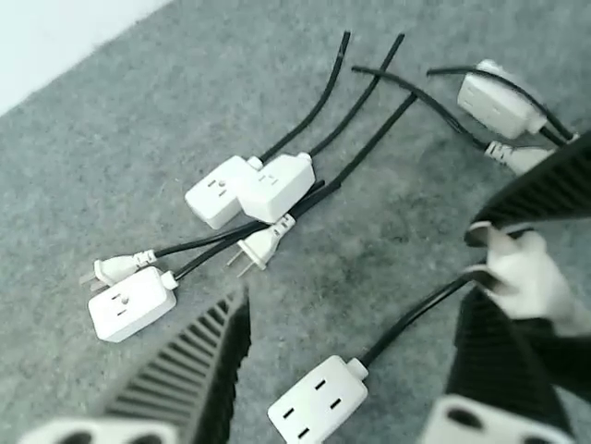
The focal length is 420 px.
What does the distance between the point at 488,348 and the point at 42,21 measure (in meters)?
0.420

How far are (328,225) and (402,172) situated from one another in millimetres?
62

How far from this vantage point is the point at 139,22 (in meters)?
0.400

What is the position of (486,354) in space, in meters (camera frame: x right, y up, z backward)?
(0.040, -0.027, -0.087)

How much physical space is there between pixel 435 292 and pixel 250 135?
17.5 centimetres

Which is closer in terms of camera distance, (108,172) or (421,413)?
(421,413)

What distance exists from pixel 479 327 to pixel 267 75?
11.50 inches

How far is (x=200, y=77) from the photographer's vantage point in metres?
0.356

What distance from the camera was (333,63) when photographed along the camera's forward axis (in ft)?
1.094

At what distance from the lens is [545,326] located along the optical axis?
0.107 meters

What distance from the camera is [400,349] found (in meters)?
0.236

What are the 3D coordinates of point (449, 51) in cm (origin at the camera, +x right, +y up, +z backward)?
(11.7, 12.9, -31.6)

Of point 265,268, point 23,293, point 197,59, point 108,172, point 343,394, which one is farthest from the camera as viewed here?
point 197,59

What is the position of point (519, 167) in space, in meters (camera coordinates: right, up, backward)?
(0.140, 0.034, -0.260)

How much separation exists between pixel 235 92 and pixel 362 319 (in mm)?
209

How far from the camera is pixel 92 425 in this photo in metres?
0.072

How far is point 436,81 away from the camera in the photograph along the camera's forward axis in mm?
307

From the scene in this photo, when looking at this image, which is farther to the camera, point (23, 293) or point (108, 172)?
point (108, 172)

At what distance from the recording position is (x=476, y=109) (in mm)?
281

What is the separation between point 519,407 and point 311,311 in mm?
186

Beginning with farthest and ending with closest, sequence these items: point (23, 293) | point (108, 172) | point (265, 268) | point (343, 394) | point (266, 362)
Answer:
point (108, 172), point (23, 293), point (265, 268), point (266, 362), point (343, 394)

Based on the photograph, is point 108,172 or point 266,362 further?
point 108,172

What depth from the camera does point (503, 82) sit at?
255 millimetres
